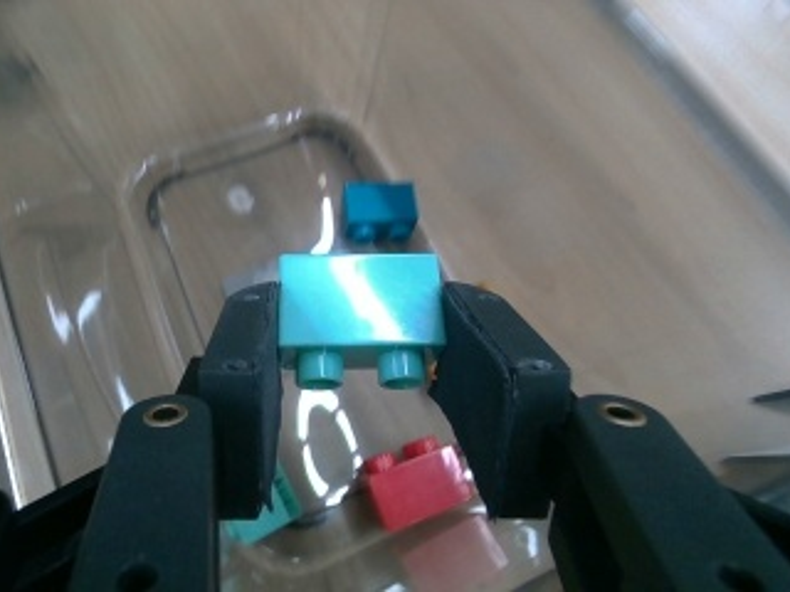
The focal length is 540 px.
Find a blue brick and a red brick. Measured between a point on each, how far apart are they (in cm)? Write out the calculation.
Blue brick: pixel (378, 210), depth ≈ 23.4 cm
Red brick: pixel (418, 482), depth ≈ 17.7 cm
Gap in the image plane ≈ 9.9 cm
Depth gap = 23.4 - 17.7 = 5.7 cm
Distance = √(gap in the image plane² + depth gap²) = √(9.9² + 5.7²) = 11.4 cm
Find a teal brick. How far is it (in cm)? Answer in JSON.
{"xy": [364, 299], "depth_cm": 9.9}
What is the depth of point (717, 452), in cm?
21.8
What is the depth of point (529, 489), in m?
0.075
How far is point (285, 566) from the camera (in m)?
0.198
